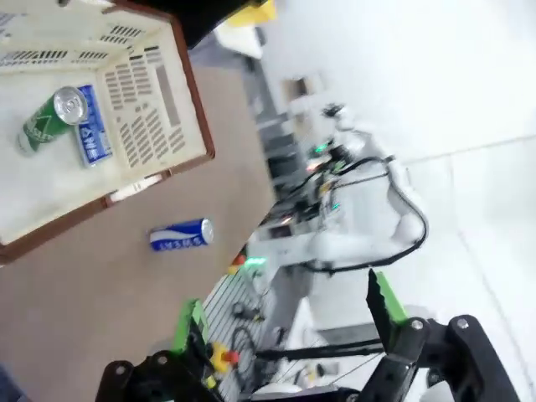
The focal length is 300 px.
Not the length, the width: how wide is the loose blue can at (180, 234)? Round it. Say it as you would aloud. Answer: Five centimetres
Give me the depth of the basket at (155, 100). Round it. Say it as you would aloud. Answer: Forty-seven centimetres
Next: the green can at (49, 119) or the loose blue can at (180, 234), which is closer to the camera? Answer: The green can
